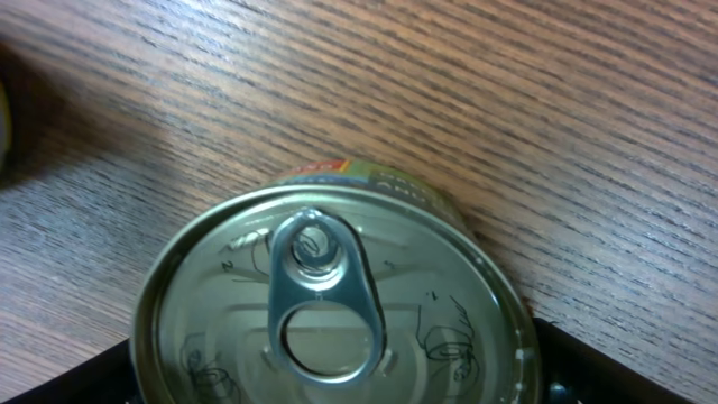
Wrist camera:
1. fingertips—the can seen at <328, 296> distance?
26 mm
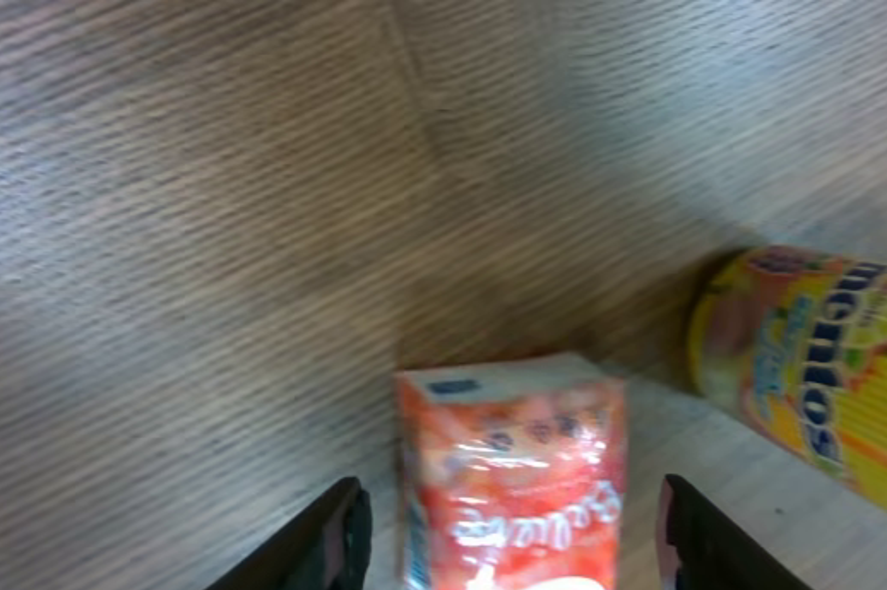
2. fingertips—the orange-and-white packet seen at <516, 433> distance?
26 mm
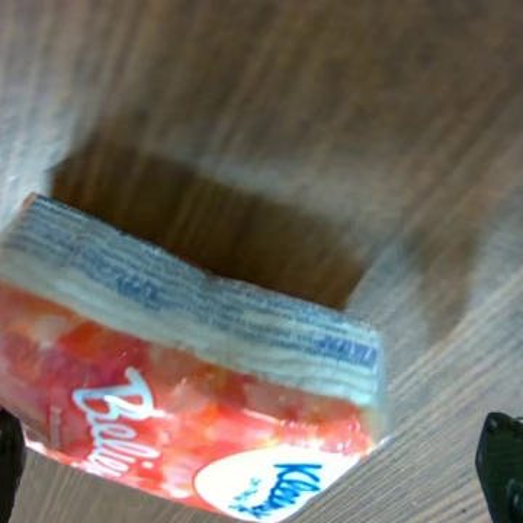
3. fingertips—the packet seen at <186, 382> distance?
28 mm
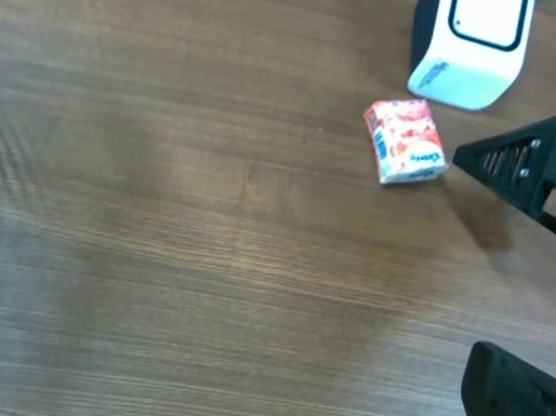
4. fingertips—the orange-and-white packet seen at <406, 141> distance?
363 mm
